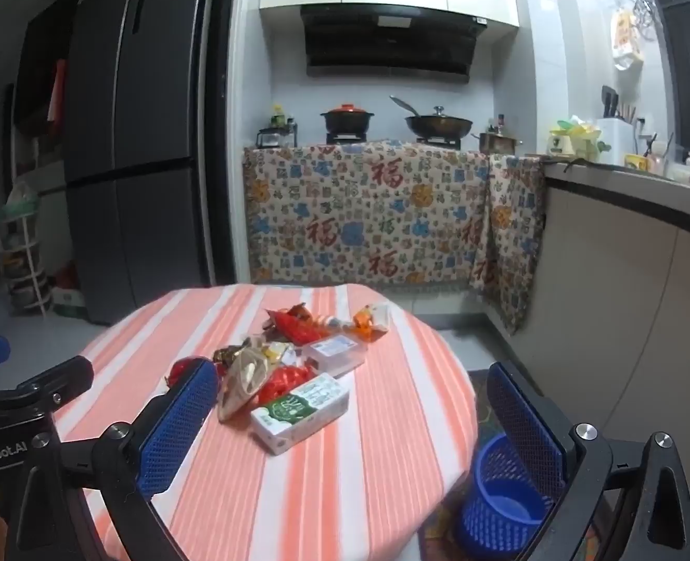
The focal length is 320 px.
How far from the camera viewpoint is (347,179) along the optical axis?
3.717 feet

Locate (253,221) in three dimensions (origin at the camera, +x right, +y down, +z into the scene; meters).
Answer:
(-0.354, -0.227, 1.196)

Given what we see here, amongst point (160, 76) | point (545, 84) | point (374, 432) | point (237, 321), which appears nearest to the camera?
point (374, 432)

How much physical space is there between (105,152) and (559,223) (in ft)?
5.704

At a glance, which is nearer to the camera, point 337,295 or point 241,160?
point 337,295

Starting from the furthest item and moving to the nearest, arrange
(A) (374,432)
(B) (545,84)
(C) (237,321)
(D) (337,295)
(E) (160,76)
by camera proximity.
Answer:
1. (B) (545,84)
2. (E) (160,76)
3. (D) (337,295)
4. (C) (237,321)
5. (A) (374,432)

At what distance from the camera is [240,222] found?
1174 mm

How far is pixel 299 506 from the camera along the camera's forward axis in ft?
0.835

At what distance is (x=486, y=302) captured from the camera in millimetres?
1257

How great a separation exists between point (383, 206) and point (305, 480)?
3.356 ft

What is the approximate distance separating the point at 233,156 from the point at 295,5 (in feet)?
2.635

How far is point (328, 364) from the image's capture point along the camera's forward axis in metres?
0.433

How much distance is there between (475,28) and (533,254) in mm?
1146

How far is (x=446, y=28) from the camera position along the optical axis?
1.159 m

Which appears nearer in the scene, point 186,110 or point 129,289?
point 186,110

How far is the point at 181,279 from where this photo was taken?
1.231 meters

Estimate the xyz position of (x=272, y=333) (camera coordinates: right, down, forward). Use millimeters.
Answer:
(-128, 95, 559)

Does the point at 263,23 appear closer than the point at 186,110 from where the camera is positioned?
No

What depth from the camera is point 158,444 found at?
6.7 centimetres

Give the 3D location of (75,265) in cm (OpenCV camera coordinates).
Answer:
(-139.2, -6.4, 122.6)

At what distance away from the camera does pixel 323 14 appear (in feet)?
3.575

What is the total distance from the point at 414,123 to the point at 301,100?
63.0 centimetres

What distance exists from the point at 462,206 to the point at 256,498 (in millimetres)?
1170
